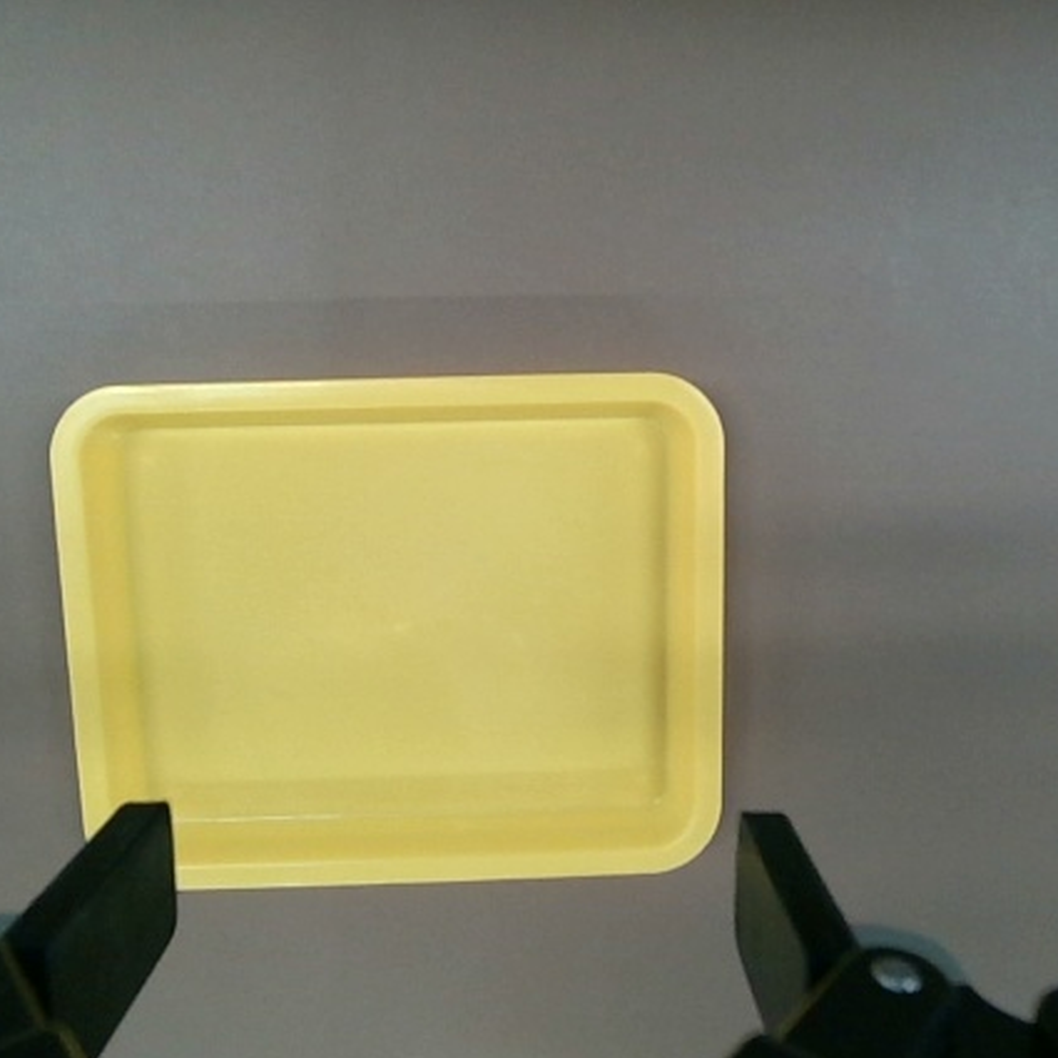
Can you estimate how wide the yellow tray actually is?
[1] 18 cm [2] 105 cm [3] 33 cm [4] 59 cm
=> 3
